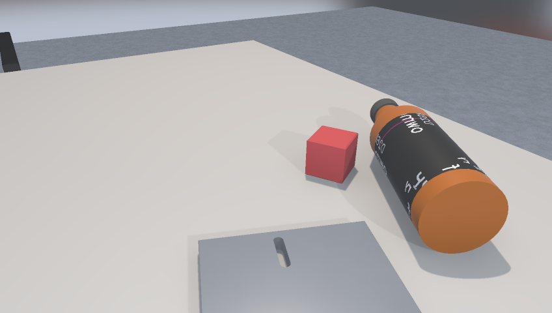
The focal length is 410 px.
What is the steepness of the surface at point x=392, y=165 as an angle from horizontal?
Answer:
80 degrees.
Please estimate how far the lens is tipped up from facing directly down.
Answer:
61 degrees.
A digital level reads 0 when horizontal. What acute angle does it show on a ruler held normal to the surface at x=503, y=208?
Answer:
0 degrees.
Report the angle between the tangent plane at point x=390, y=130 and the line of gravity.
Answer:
40 degrees.
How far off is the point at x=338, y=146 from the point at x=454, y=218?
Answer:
11 centimeters.
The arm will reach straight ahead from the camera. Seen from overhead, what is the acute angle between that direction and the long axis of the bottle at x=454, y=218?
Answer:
3 degrees.
